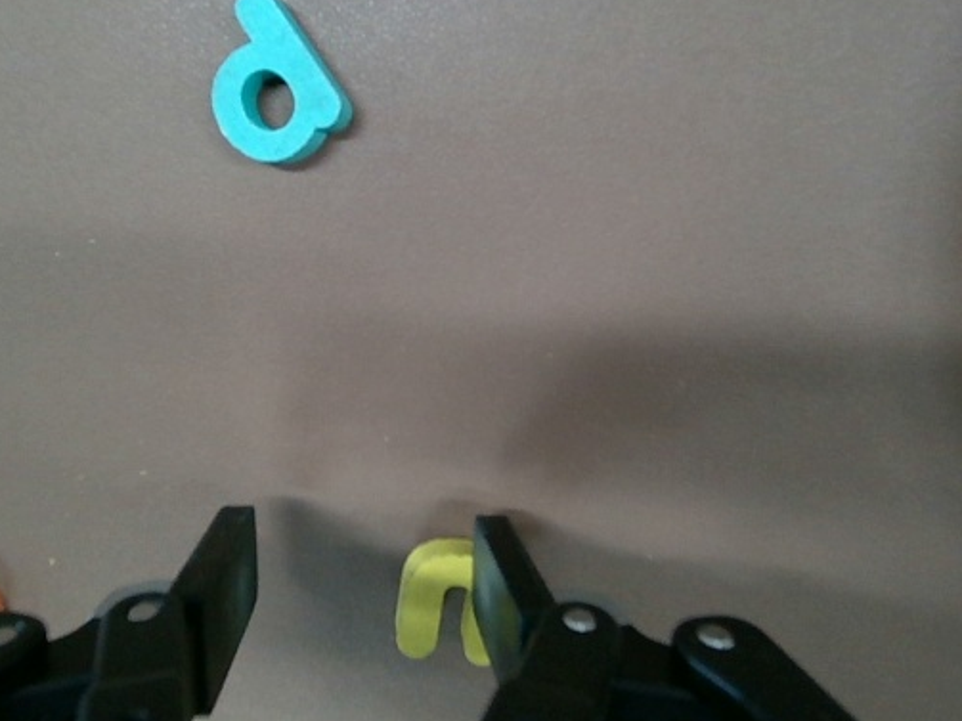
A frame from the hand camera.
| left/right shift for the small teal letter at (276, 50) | 0.018 metres left. |
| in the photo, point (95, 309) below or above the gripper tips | Above. |
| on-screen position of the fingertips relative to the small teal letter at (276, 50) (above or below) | Below. |
